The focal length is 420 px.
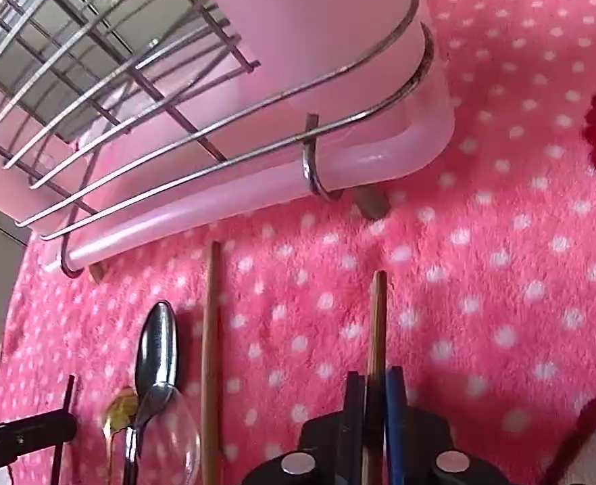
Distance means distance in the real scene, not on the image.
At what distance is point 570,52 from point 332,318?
16.3cm

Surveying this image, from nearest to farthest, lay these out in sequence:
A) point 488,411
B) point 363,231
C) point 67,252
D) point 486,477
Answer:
point 486,477, point 488,411, point 363,231, point 67,252

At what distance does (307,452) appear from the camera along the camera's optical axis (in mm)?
83

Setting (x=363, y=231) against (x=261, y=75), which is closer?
(x=363, y=231)

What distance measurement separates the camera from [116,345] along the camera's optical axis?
0.214 m

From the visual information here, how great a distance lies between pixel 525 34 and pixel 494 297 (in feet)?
0.457

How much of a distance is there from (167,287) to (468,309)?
5.92 inches

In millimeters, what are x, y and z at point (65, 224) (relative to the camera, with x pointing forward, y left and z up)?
(231, 146, 14)

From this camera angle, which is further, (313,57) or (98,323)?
(98,323)

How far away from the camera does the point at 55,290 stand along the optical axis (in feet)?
0.930

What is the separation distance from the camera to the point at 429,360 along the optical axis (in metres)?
0.125

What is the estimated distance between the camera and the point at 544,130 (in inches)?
5.62

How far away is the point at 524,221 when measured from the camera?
131 mm

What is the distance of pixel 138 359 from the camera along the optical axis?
0.620ft

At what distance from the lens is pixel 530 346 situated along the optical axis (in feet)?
0.360

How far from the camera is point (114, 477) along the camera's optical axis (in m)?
0.173

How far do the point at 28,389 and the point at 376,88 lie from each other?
0.301 metres

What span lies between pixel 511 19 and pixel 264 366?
20.7 cm

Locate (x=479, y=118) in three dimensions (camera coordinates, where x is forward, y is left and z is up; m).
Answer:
(0.162, -0.076, 0.055)

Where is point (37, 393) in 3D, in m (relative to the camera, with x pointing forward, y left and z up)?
(0.240, 0.191, -0.099)

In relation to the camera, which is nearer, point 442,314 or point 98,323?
point 442,314

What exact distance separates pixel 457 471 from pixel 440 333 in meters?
0.063

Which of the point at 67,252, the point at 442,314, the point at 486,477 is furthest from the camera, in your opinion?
the point at 67,252
